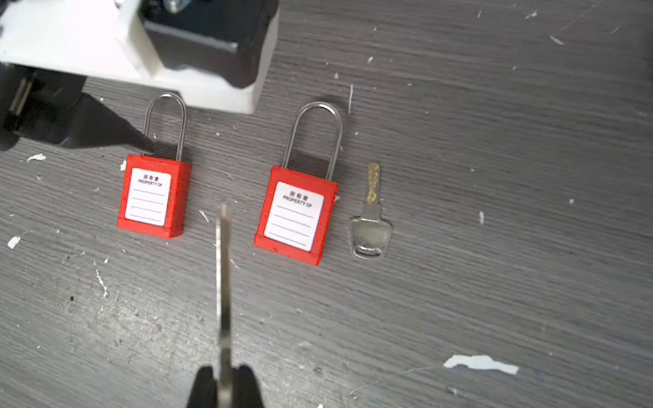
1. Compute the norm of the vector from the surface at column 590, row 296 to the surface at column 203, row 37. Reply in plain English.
In the real scene, the surface at column 590, row 296 and the surface at column 203, row 37 are separated by 23.7 cm, point to point.
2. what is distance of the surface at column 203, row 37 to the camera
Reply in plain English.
The surface at column 203, row 37 lies at roughly 9.8 cm from the camera.
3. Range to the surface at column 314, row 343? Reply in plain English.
The estimated depth of the surface at column 314, row 343 from the camera is 26.0 cm.
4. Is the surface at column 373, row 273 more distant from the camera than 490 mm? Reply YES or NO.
NO.
